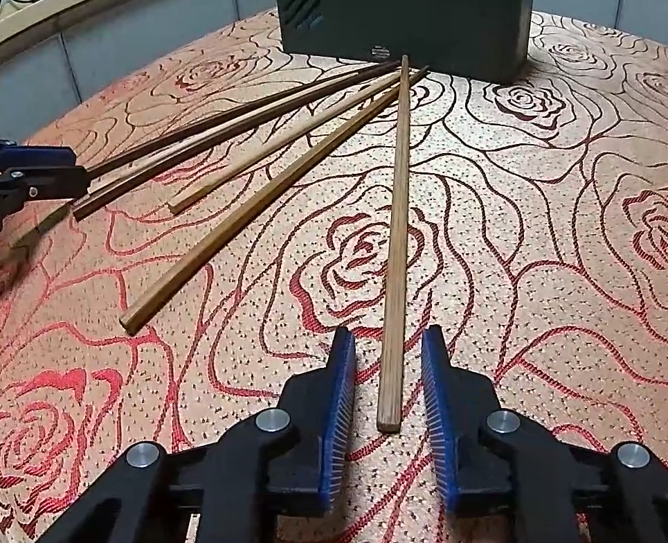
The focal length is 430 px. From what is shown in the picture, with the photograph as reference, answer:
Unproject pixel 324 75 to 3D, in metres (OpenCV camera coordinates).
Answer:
(-0.010, -0.145, 0.295)

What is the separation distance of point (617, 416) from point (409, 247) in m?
0.098

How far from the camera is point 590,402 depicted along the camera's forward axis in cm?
10.9

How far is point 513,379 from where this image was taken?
11.9 cm

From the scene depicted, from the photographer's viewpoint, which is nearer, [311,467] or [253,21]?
[311,467]

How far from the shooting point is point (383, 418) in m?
0.115

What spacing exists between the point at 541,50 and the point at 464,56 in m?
0.120

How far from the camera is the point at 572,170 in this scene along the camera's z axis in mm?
190

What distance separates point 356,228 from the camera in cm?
17.3

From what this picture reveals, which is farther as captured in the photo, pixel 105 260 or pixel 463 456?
pixel 105 260

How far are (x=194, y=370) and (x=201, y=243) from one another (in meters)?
0.058

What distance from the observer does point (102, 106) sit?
31.8 cm

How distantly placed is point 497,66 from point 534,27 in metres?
0.202

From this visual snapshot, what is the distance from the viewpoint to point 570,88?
260 millimetres

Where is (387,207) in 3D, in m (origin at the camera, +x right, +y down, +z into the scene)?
(0.023, -0.027, 0.181)

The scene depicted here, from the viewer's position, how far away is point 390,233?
0.169 meters

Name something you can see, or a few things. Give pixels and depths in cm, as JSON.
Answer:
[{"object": "lone brown chopstick", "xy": [397, 213], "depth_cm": 17.7}]

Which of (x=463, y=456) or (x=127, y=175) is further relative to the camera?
(x=127, y=175)
